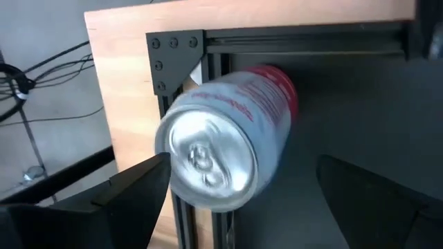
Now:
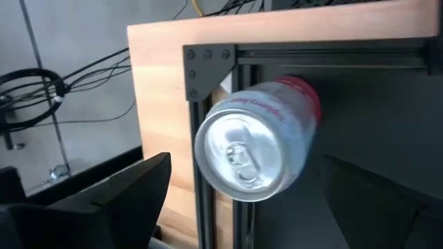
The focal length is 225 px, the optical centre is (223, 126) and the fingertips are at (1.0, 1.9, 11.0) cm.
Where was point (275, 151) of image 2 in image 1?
[242, 152]
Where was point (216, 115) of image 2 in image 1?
[175, 112]
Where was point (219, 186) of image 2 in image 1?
[184, 191]
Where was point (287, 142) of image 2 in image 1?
[255, 141]
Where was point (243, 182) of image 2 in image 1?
[210, 186]
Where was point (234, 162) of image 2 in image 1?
[198, 165]
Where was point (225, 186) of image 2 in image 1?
[191, 191]
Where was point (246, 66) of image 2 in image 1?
[216, 55]
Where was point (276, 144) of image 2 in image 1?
[243, 144]
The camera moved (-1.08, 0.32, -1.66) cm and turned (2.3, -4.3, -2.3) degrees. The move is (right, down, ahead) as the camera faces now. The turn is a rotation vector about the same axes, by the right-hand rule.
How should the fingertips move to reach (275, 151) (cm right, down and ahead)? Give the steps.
Match in image 1: (242, 152)
Lens distortion: small
With the camera's turn undone = (242, 152) rotated by (-2.3, 4.3, 2.3) degrees = (258, 163)
Parallax in x = 258 - 275 = -17 px
Pixels from centre = 258 - 223 = 35 px
Depth = (focal length × move right - pixels from centre × move ahead) / parallax = (225 × (-1.08) - 35 × (-1.66)) / (-17) = (-243 - (-58.1)) / (-17) = -184.9 / (-17) = 10.9 cm
Right of the camera = (x - centre x) × depth / focal length = (275 - 223) × 10.9 / 225 = 2.5 cm
Down from the camera = (y - centre y) × depth / focal length = (151 - 126) × 10.9 / 225 = 1.2 cm
Offset = (right, down, depth) - fingertips = (2.5, 1.2, 10.9) - (1.0, 1.9, 11.0) = (1.5, -0.7, -0.1) cm
Between the fingers? yes
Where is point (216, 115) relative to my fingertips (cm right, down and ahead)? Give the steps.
Match in image 1: (175, 112)
Lens distortion: small
With the camera's turn undone = (175, 112) rotated by (-2.3, 4.3, 2.3) degrees = (193, 120)
Parallax in x = 193 - 216 = -23 px
Pixels from centre = 193 - 223 = -30 px
Depth = (focal length × move right - pixels from centre × move ahead) / parallax = (225 × (-1.08) - (-30) × (-1.66)) / (-23) = (-243 - 49.8) / (-23) = -292.8 / (-23) = 12.7 cm
Right of the camera = (x - centre x) × depth / focal length = (216 - 223) × 12.7 / 225 = -0.4 cm
Down from the camera = (y - centre y) × depth / focal length = (115 - 126) × 12.7 / 225 = -0.6 cm
Offset = (right, down, depth) - fingertips = (-0.4, -0.6, 12.7) - (1.0, 1.9, 11.0) = (-1.4, -2.5, 1.7) cm
Between the fingers? no
